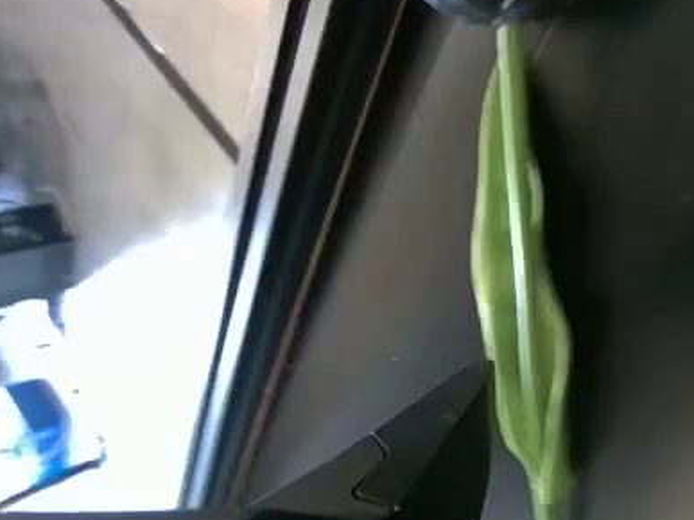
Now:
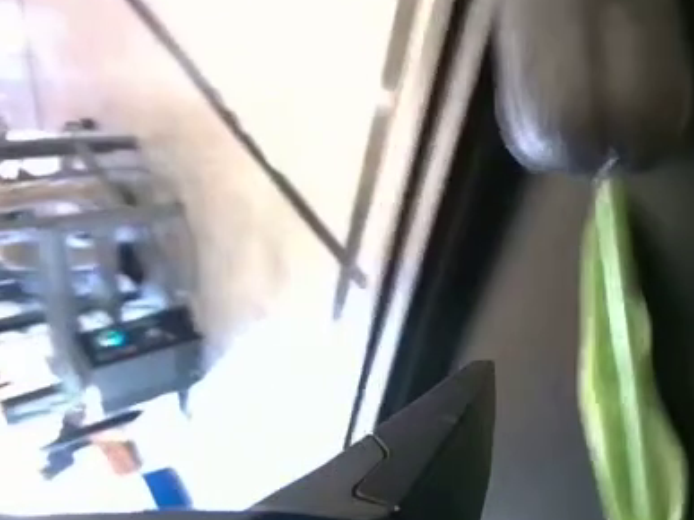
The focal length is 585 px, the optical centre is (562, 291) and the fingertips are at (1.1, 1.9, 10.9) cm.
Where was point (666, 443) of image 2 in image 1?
[551, 311]
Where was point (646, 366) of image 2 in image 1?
[537, 235]
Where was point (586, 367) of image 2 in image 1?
[479, 236]
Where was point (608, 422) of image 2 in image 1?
[498, 296]
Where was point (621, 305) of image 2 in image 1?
[514, 167]
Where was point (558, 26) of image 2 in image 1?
out of view
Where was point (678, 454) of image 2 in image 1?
[563, 323]
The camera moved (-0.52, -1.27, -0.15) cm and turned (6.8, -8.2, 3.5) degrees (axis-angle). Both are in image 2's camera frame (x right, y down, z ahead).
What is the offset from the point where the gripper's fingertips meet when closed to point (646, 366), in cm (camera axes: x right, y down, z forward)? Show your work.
Match in image 1: (537, 235)
Lens distortion: small
Corrected for the turn = (537, 235) rotated by (-6.8, 8.2, -3.5) degrees = (620, 304)
Parallax in y = 304 - 366 = -62 px
Pixels from centre = 304 - 291 = 13 px
Depth = (focal length · move down - pixels from centre · move ahead) / parallax = (585 · (-1.27) - 13 · (-0.15)) / (-62) = (-742.95 - (-1.95)) / (-62) = -741 / (-62) = 12.0 cm
Right of the camera = (x - centre x) · depth / focal length = (646 - 562) · 12.0 / 585 = 1.7 cm
Down from the camera = (y - centre y) · depth / focal length = (366 - 291) · 12.0 / 585 = 1.5 cm
From the fingertips = (right, down, depth) - fingertips = (1.7, 1.5, 12.0) - (1.1, 1.9, 10.9) = (0.6, -0.4, 1.1) cm
Between the fingers? maybe
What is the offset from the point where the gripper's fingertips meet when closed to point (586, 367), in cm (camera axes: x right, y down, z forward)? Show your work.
Match in image 1: (479, 236)
Lens distortion: small
Corrected for the turn = (479, 236) rotated by (-6.8, 8.2, -3.5) degrees = (562, 308)
Parallax in y = 308 - 367 = -59 px
Pixels from centre = 308 - 291 = 17 px
Depth = (focal length · move down - pixels from centre · move ahead) / parallax = (585 · (-1.27) - 17 · (-0.15)) / (-59) = (-742.95 - (-2.55)) / (-59) = -740.4 / (-59) = 12.5 cm
Right of the camera = (x - centre x) · depth / focal length = (586 - 562) · 12.5 / 585 = 0.5 cm
Down from the camera = (y - centre y) · depth / focal length = (367 - 291) · 12.5 / 585 = 1.6 cm
From the fingertips = (right, down, depth) - fingertips = (0.5, 1.6, 12.5) - (1.1, 1.9, 10.9) = (-0.6, -0.3, 1.6) cm
Between the fingers? no
